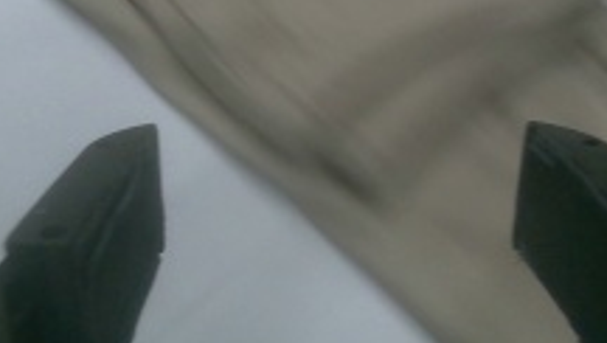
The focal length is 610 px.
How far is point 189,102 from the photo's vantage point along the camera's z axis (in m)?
0.179

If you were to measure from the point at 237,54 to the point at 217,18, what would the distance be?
0.61 inches

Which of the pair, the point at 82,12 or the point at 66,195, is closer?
the point at 66,195

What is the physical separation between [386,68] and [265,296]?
3.33 inches

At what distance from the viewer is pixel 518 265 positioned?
17.4 centimetres

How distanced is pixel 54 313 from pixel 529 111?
0.176m

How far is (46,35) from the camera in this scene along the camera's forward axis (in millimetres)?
180

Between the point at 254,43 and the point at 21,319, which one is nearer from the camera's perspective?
the point at 21,319

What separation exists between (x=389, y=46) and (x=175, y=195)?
0.089m

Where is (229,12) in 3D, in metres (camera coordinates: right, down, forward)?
(-0.025, -0.052, 0.197)

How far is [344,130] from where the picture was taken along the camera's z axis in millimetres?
180

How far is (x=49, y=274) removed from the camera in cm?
6.5

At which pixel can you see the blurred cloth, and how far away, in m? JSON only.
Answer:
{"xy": [361, 4], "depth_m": 0.212}

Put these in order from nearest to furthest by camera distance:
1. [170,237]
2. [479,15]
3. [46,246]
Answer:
[46,246] < [170,237] < [479,15]

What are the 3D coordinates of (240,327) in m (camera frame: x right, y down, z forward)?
(-0.016, 0.038, 0.152)

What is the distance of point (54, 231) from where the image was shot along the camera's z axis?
0.224ft

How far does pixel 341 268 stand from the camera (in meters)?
0.165

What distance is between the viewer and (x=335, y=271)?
0.540 feet
